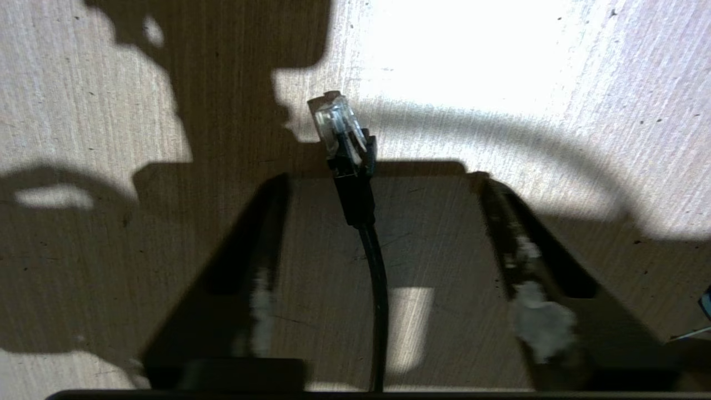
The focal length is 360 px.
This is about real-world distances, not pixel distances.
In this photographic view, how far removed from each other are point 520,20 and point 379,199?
0.244ft

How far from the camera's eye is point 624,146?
129mm

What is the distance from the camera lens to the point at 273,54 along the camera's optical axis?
11.5 cm

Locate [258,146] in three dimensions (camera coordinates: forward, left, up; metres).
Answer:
(0.130, 0.035, 0.021)

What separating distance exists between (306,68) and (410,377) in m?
0.16

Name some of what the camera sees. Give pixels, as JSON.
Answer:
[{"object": "ethernet cable", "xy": [356, 189]}]

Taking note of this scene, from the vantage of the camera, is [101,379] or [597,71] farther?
[101,379]

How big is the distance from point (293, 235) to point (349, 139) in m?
0.05

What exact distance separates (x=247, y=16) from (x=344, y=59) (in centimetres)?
3.2

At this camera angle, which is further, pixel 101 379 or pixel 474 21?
pixel 101 379

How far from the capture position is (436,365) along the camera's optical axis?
0.605 feet

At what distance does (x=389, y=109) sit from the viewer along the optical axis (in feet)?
0.40

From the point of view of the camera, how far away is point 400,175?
0.441ft

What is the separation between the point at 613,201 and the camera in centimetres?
14.0

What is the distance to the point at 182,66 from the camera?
11.7 cm

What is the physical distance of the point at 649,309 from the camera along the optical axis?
16.5 centimetres

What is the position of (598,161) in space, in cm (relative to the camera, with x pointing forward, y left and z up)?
(13.2, -8.8, 1.6)
